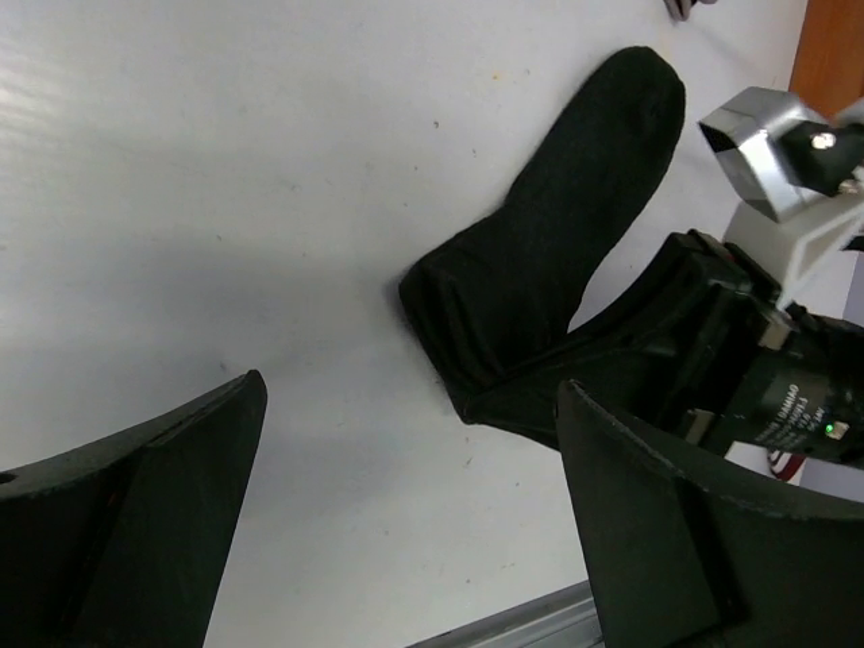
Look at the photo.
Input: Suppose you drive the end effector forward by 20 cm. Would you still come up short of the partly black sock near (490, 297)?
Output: No
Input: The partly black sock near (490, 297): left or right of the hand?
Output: Right
